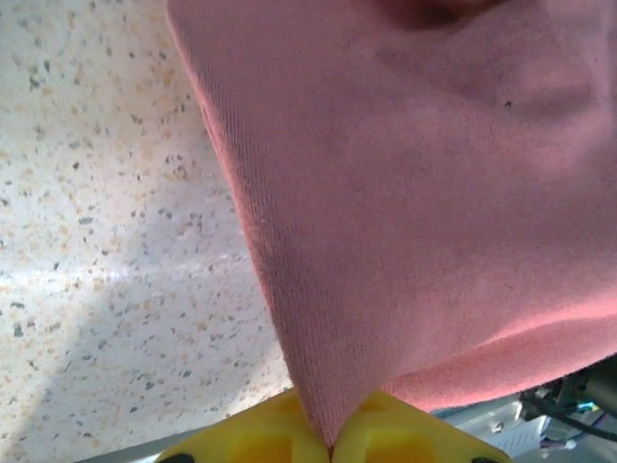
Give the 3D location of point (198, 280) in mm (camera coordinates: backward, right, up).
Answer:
(-190, -47, -21)

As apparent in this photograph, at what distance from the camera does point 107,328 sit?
0.582ft

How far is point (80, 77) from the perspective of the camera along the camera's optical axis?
0.481ft

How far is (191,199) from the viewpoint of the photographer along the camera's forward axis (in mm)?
177

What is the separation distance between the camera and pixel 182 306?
0.624 feet

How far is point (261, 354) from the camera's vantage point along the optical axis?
0.718 feet

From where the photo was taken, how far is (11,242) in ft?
0.498

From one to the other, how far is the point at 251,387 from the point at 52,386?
89mm

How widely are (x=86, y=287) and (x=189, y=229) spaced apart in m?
0.044

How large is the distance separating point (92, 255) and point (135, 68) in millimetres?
69

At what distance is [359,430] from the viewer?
2.70 inches

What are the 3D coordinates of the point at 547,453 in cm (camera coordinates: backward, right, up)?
(-44.9, 25.6, -23.8)

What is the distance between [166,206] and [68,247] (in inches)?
1.48

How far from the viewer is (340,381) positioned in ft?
0.247

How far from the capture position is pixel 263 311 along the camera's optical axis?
0.693 ft

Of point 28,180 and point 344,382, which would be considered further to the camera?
point 28,180

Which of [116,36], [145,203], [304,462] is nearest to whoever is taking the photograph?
[304,462]

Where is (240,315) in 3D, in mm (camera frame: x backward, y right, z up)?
(-206, -32, -39)

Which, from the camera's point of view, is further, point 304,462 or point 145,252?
point 145,252

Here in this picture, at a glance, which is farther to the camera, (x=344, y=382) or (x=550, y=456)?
(x=550, y=456)

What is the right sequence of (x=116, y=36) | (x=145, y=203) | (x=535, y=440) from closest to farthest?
1. (x=116, y=36)
2. (x=145, y=203)
3. (x=535, y=440)

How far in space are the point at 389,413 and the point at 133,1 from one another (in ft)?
0.483

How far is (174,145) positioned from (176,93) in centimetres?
1.9
